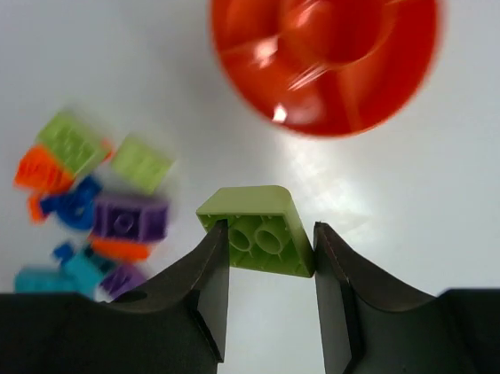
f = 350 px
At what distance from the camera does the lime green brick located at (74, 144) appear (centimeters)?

29 cm.

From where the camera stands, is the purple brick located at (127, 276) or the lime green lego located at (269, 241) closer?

The lime green lego.

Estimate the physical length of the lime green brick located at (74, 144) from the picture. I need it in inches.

2 in.

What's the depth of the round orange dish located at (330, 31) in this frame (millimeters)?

267 mm.

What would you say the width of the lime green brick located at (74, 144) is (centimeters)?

4 cm.

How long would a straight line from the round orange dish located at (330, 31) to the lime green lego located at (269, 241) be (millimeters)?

195 mm.

